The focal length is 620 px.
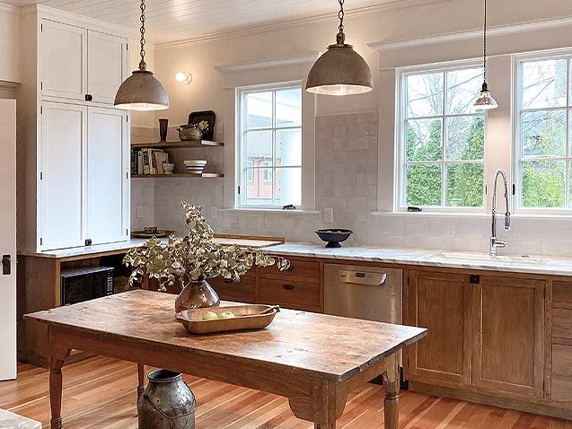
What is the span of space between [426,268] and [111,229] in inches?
109

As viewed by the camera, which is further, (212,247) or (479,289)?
(479,289)

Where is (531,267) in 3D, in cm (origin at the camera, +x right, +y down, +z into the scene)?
(148, 32, 378)

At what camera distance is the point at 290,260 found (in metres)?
4.64

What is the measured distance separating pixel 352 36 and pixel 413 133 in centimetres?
94

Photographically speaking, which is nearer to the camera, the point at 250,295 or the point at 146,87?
the point at 146,87

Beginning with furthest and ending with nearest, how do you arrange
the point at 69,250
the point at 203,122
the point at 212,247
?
the point at 203,122
the point at 69,250
the point at 212,247

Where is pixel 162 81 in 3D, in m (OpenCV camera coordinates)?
(-1.23, -1.33, 6.14)

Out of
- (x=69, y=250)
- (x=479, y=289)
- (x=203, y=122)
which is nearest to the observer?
(x=479, y=289)

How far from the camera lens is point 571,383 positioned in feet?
11.9

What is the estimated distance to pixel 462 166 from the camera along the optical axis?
467cm

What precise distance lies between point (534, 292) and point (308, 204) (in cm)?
211

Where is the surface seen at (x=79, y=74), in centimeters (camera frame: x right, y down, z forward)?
(-168, -113, 499)

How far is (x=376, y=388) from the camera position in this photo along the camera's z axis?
4.33 metres

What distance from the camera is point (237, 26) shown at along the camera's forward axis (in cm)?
544

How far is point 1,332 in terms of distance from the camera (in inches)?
175

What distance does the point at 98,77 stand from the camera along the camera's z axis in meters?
5.14

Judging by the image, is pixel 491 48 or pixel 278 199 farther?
pixel 278 199

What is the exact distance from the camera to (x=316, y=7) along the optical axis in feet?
16.1

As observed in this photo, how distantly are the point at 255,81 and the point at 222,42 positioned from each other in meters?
0.54

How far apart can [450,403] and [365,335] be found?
5.72 ft

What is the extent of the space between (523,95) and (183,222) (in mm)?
3241

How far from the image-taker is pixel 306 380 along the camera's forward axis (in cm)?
219
